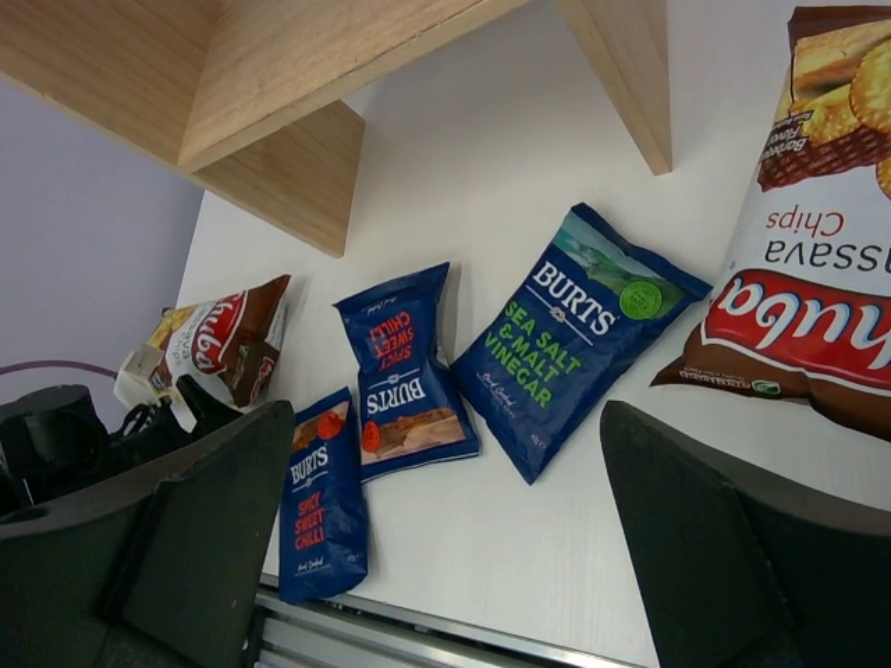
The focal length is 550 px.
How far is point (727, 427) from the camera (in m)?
0.366
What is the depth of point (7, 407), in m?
0.437
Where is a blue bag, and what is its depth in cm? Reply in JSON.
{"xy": [599, 298], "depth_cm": 41.3}
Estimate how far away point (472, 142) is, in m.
0.588
